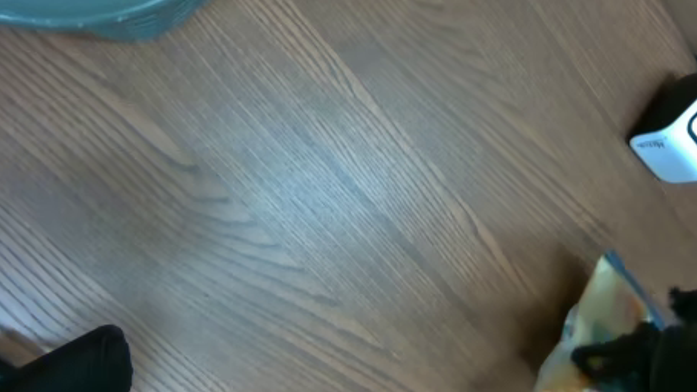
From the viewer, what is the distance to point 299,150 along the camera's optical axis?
1.502ft

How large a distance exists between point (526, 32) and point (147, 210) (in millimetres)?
420

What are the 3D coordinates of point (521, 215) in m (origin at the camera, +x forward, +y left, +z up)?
(0.538, -0.191, -0.021)

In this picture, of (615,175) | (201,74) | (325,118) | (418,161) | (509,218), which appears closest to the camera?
(201,74)

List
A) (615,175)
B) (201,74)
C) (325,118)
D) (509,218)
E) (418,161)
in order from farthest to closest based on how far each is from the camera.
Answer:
1. (615,175)
2. (509,218)
3. (418,161)
4. (325,118)
5. (201,74)

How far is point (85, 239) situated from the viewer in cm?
41.2

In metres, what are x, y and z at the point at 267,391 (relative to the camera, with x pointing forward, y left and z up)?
(0.464, 0.073, -0.178)

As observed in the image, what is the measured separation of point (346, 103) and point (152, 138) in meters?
0.172

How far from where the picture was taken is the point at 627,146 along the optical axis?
0.580m

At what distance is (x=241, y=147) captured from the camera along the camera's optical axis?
44.2 centimetres

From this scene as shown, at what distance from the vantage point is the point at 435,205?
50.4 cm

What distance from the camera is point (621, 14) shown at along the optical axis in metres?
0.565

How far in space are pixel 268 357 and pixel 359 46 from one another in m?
0.300

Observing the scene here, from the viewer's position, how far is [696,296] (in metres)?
0.442

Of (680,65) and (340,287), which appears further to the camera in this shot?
(680,65)

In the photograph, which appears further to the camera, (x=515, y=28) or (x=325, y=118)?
(x=515, y=28)

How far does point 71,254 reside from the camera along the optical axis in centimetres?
41.0

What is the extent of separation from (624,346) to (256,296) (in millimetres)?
326

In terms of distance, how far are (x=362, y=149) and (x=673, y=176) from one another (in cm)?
39.4

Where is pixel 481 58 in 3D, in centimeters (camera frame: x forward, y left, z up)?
(51.0, -14.0, 14.4)

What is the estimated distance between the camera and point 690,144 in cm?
52.9

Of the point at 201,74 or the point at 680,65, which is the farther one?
the point at 680,65

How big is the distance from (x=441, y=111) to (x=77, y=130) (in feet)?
1.067
